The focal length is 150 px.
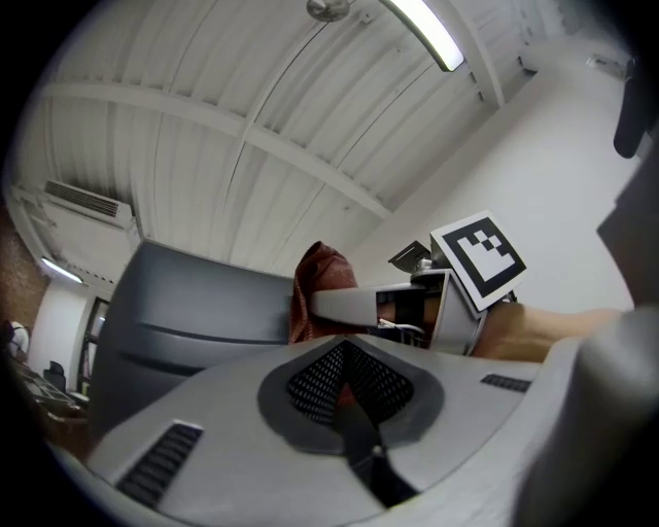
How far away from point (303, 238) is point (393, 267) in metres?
1.05

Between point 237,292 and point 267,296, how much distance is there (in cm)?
3.6

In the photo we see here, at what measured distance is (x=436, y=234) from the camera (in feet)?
0.37

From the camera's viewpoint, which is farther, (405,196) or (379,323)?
(405,196)

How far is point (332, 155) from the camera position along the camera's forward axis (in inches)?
44.90

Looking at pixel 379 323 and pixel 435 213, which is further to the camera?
pixel 435 213

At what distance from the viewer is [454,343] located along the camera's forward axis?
3.23 inches

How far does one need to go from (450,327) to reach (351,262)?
1.75m

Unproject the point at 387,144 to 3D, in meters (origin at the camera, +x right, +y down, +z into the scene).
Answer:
(0.452, -1.015, 1.121)

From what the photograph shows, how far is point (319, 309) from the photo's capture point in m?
0.14

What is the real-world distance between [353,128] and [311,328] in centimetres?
139.7

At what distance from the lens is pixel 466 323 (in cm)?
8.1

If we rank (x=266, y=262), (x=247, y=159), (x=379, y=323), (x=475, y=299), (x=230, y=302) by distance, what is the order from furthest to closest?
1. (x=266, y=262)
2. (x=247, y=159)
3. (x=230, y=302)
4. (x=379, y=323)
5. (x=475, y=299)

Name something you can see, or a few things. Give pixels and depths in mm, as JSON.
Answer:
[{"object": "cloth", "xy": [316, 288], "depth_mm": 155}, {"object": "screen", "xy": [197, 310], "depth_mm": 112}]

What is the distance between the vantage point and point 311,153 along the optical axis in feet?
3.56

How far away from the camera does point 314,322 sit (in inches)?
5.66

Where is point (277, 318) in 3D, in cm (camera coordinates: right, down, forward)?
(-6.5, 6.4, 16.3)

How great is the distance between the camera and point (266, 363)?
0.07 meters
